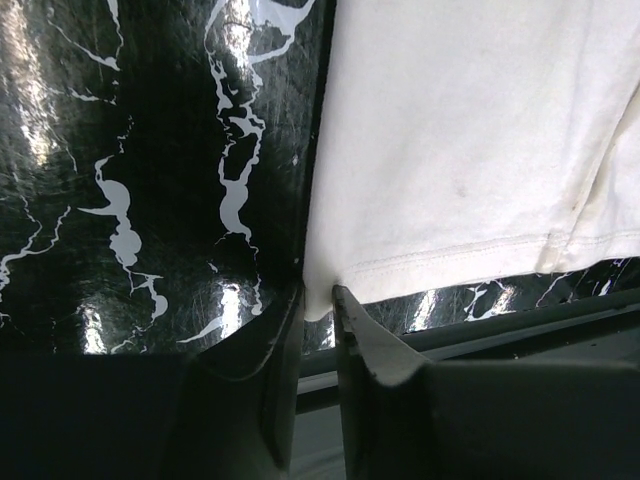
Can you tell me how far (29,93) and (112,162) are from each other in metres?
0.02

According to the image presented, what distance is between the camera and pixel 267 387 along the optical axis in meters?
0.07

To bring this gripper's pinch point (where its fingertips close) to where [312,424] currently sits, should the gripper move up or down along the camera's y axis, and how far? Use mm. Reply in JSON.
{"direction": "down", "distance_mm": 77}

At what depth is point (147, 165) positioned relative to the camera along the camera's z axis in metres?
0.11

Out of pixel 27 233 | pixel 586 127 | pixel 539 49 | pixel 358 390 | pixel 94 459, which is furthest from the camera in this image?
pixel 586 127

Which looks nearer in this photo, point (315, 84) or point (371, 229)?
point (315, 84)

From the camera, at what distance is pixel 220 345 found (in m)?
0.09

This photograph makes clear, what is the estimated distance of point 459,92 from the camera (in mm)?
127

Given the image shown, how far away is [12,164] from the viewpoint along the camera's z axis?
0.10 m

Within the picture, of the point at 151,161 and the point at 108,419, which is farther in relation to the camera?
the point at 151,161

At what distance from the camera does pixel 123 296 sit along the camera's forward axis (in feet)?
0.41

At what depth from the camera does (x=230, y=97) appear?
0.345ft

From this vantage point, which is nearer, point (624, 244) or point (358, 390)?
point (358, 390)

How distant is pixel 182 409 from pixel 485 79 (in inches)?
5.24

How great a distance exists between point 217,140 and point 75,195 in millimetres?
41

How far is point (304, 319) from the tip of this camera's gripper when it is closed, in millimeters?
14

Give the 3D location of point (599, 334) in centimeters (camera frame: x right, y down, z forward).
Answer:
(20.8, 6.8, 28.9)

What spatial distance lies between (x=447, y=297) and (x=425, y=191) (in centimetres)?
7.1

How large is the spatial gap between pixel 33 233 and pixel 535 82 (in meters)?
0.17

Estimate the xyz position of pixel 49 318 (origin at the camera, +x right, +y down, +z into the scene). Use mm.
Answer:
(-85, 23, 120)

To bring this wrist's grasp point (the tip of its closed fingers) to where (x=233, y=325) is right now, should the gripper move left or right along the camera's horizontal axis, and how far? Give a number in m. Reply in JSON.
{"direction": "left", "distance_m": 0.032}

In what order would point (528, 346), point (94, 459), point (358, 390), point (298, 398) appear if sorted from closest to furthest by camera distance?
1. point (94, 459)
2. point (358, 390)
3. point (298, 398)
4. point (528, 346)

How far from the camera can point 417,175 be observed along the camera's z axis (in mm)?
138

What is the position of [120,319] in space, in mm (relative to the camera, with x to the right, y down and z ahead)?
(-67, 25, 130)

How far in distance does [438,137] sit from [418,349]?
4.93 inches

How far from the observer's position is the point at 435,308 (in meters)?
0.19

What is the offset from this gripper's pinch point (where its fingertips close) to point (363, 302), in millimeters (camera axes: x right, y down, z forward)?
(19, 5, 10)
